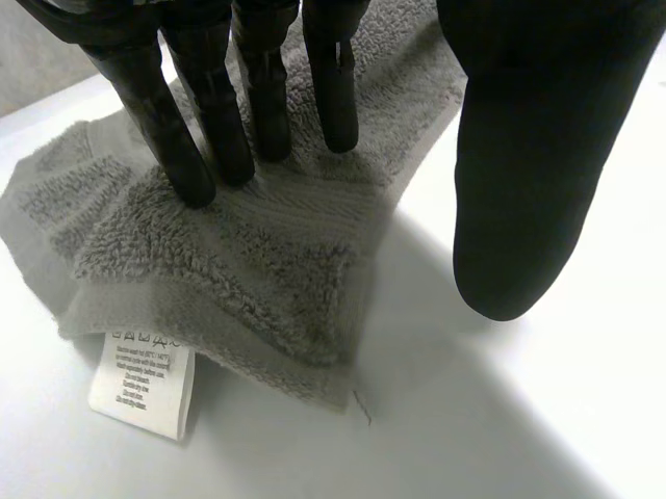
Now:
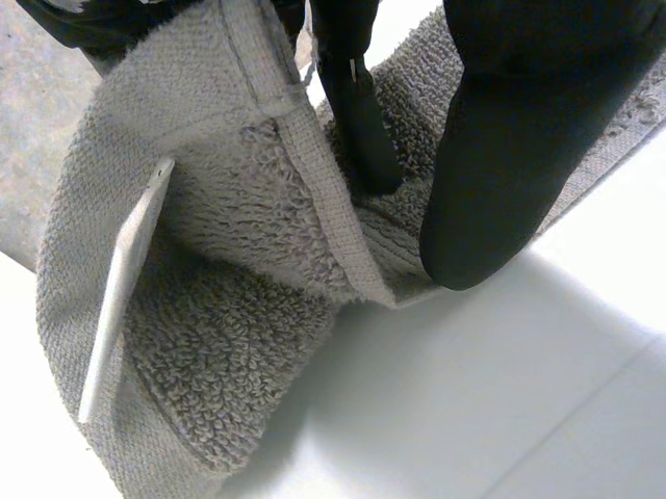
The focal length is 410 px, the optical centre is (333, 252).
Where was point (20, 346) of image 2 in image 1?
out of view
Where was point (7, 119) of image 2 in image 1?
out of view
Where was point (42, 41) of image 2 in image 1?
out of view
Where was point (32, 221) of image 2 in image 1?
out of view
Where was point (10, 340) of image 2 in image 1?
out of view
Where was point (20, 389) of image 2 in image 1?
out of view
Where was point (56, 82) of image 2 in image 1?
out of view
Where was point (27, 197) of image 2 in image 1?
out of view
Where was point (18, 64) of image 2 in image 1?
out of view
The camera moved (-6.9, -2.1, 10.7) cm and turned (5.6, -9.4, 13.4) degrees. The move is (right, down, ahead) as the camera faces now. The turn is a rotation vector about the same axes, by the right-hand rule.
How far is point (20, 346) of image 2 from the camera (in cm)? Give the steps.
Same point in image 1: out of view, so can't triangulate
Depth ≈ 40.4 cm
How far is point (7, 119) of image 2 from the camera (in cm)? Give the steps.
Same point in image 1: out of view, so can't triangulate
Depth ≈ 46.5 cm
